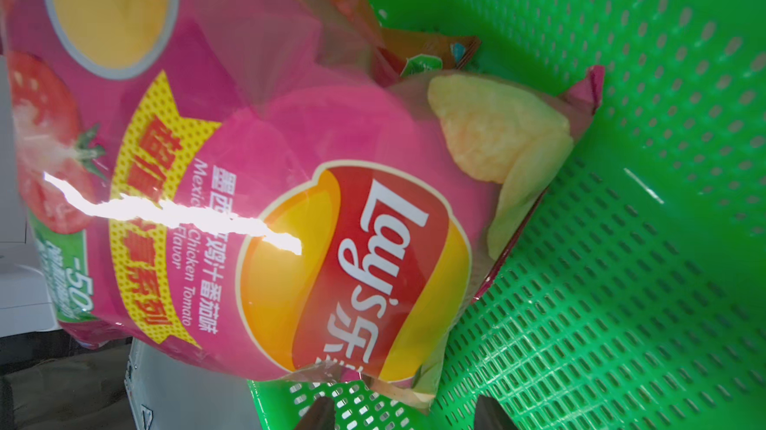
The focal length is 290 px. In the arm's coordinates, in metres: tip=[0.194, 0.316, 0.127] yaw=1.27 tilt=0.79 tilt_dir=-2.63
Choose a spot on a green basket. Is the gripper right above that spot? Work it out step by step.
Green basket: at (646, 337)
Where the gripper would land: (509, 336)
Offset right in the image ≈ 0.067 m
Offset up in the image ≈ 0.010 m
Image right, in the arm's axes = (cos(yaw), sin(yaw)) = (cos(1.27), sin(1.27)) = (0.296, 0.955)
Image up, in the arm's axes = (-sin(yaw), cos(yaw)) = (-0.955, 0.296)
Move = offset right · image right + offset up · image up = 0.067 · (0.296, 0.955) + 0.010 · (-0.955, 0.296) = (0.010, 0.067) m
New position = tip + move = (0.194, 0.316) + (0.010, 0.067) = (0.204, 0.383) m
Distance to move = √(0.010² + 0.067²) = 0.068 m
Lined up (within 0.02 m)? 0.068 ≥ 0.02, so no
